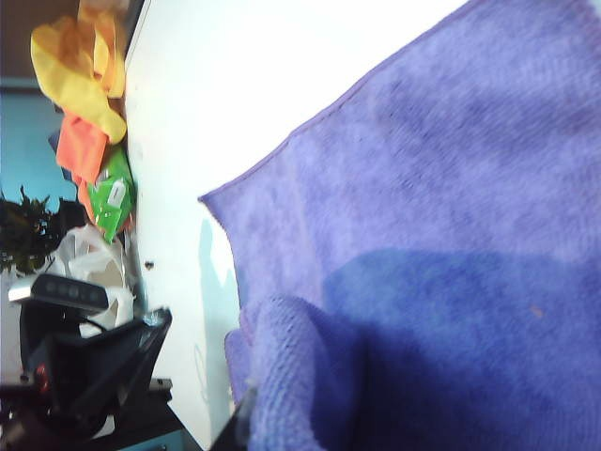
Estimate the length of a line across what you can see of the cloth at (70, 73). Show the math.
Actual size ≈ 13.8 cm
Endpoints: (36, 74), (124, 73)
Size in the image = sqrt((124 - 36)^2 + (74 - 73)^2) = 88 px
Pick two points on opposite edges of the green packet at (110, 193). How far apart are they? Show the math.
Actual size ≈ 8.0 cm
Endpoints: (90, 199), (133, 188)
Size in the image = sqrt((133 - 90)^2 + (199 - 188)^2) = 44 px
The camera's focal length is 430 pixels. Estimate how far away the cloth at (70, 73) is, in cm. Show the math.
Depth = focal length * actual size / size in the image = 430 * 13.8 / 88 = 67.4 cm
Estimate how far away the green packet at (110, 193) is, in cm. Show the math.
Depth = focal length * actual size / size in the image = 430 * 8.0 / 44 = 78.2 cm
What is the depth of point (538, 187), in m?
0.13
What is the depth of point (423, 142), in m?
0.17
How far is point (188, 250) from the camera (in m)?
0.49
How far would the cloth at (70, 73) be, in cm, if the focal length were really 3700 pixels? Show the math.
Depth = focal length * actual size / size in the image = 3700 * 13.8 / 88 = 580.2 cm
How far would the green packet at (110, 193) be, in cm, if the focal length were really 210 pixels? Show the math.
Depth = focal length * actual size / size in the image = 210 * 8.0 / 44 = 38.2 cm
